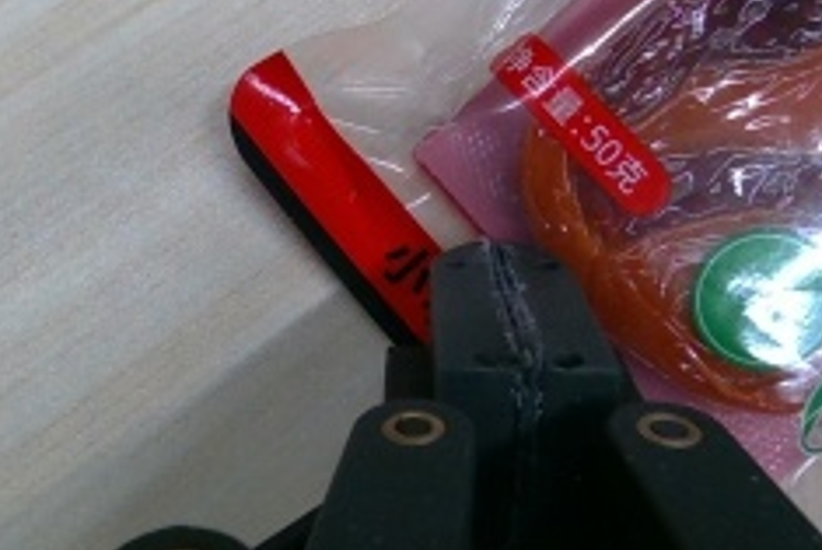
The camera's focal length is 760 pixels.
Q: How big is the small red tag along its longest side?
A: The object referred to as the small red tag is roughly 1.1 inches long.
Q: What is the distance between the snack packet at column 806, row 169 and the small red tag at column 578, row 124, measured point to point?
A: distance from the snack packet to the small red tag is roughly 1.1 inches
